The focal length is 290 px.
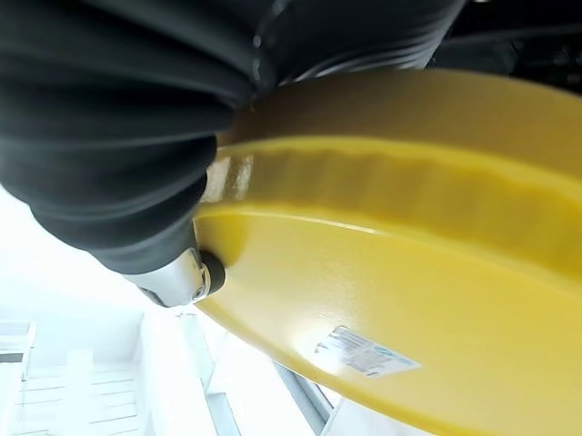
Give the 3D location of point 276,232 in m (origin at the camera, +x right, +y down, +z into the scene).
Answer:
(0.000, 0.000, 0.106)

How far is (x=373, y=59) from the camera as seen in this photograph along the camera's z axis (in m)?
0.074

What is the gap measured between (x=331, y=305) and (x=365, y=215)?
0.272 feet

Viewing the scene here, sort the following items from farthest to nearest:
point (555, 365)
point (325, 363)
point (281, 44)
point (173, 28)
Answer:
point (325, 363)
point (555, 365)
point (281, 44)
point (173, 28)

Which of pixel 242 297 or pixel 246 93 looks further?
pixel 242 297

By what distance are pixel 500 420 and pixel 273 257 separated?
0.155 metres

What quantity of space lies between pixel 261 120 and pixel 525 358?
4.99 inches

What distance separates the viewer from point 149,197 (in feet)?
0.197

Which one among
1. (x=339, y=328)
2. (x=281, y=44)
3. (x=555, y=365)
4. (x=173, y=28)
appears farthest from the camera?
(x=339, y=328)

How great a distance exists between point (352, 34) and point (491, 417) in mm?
197

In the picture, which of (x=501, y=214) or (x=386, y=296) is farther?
(x=386, y=296)

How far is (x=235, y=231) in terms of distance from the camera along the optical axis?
0.368 ft

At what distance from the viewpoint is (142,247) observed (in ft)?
0.240

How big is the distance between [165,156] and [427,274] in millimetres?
87

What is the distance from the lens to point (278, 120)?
0.248ft

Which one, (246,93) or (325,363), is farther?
(325,363)

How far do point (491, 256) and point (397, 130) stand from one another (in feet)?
0.101

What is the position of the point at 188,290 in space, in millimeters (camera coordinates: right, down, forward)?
(-33, 21, 108)

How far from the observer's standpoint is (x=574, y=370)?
0.317ft

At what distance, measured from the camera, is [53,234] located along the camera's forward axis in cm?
6.6

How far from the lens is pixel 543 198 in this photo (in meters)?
0.052

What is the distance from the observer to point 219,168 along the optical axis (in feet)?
0.268

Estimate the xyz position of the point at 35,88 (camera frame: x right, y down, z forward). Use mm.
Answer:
(-36, -22, 43)
